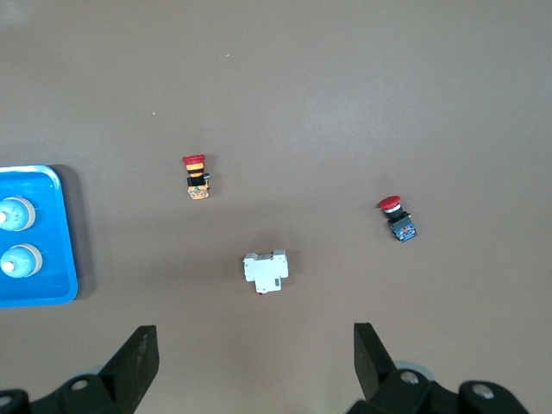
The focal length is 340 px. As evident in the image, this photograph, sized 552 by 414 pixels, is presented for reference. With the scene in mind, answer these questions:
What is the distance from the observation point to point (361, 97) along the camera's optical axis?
58.2 cm

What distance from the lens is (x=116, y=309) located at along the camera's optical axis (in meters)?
0.66

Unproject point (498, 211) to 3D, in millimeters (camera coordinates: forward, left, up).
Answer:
(603, -402, -6)

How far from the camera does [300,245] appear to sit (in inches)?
24.66

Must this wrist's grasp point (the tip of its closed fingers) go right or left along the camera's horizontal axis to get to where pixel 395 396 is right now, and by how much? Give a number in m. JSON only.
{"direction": "right", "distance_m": 0.045}

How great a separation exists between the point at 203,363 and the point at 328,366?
0.25m

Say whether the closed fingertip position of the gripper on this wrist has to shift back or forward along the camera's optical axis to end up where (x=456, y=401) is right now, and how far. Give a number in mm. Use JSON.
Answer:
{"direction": "back", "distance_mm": 65}

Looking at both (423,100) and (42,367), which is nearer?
(423,100)

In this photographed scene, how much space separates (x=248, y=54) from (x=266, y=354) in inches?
22.29

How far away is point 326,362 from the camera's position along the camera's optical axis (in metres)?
0.66

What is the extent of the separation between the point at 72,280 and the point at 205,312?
10.06 inches

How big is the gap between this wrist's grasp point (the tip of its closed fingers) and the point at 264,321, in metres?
0.51

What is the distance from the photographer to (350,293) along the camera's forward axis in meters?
0.64

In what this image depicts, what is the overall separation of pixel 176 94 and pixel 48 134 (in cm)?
25.1

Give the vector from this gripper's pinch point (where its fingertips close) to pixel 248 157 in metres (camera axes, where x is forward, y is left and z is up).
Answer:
(0.441, 0.042, 0.152)

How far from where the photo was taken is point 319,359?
0.66 meters

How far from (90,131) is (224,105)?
0.826 feet

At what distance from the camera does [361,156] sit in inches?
23.53

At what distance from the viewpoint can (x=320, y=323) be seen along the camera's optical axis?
2.128 ft

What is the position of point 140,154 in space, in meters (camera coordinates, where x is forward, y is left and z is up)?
(0.611, 0.253, 0.098)

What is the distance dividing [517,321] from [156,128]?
0.77 meters

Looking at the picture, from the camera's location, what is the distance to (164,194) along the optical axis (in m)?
0.62

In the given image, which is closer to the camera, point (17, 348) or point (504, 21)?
point (504, 21)

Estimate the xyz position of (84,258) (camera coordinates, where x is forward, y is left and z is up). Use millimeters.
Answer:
(645, 377, -97)
